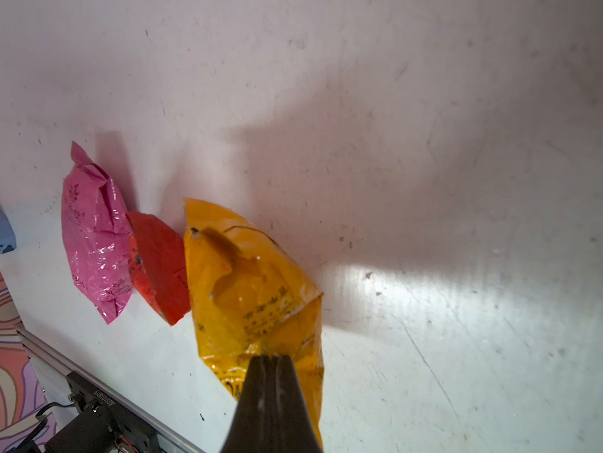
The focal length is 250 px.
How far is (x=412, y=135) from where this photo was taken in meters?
0.102

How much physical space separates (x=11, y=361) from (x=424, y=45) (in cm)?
76.7

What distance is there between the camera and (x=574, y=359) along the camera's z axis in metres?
0.105

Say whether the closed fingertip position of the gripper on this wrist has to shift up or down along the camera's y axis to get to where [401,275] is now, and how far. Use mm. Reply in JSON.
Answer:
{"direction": "up", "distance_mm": 30}

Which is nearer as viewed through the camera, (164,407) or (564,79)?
(564,79)

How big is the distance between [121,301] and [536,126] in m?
0.273

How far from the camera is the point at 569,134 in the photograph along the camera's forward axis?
87mm

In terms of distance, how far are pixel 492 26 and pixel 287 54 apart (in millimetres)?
71

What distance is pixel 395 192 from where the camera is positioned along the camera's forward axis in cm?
11.1

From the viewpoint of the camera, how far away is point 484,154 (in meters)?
0.096

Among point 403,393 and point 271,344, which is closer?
point 271,344

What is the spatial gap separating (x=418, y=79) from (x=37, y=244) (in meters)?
0.418

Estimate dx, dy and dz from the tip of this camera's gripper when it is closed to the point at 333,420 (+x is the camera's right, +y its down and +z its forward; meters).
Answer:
(0.028, 0.066, 0.071)

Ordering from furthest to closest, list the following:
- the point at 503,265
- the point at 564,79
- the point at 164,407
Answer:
the point at 164,407 → the point at 503,265 → the point at 564,79

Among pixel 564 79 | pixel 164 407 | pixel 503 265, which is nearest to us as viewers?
pixel 564 79

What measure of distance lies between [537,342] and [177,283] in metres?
0.163

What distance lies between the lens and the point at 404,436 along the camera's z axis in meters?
0.147

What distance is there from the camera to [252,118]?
0.405 feet

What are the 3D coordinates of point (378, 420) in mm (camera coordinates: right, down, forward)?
(44, 104, 151)

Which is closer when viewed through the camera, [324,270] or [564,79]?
[564,79]

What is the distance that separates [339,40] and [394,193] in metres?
0.061

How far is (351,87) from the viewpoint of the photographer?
10.4 centimetres

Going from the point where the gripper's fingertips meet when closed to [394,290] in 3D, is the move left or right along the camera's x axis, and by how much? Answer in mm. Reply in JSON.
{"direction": "right", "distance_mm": 52}

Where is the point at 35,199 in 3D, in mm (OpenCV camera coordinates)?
(-290, -27, 250)

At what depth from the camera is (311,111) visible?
0.112 m

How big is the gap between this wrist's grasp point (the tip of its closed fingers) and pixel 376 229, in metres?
0.069

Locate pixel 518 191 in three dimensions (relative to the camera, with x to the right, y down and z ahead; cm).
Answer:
(7.5, -1.1, 9.6)
